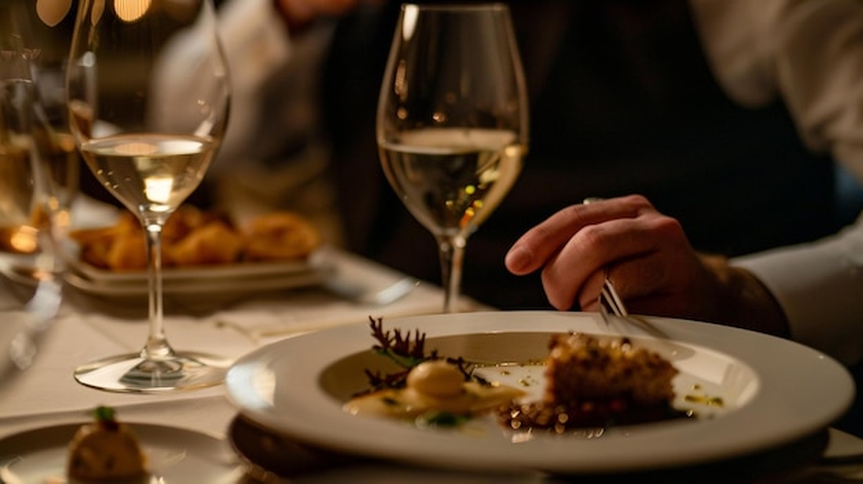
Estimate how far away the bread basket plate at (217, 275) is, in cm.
117.4
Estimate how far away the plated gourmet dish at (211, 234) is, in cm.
121.1
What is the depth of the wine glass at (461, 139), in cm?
104.1
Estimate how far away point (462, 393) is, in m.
0.823
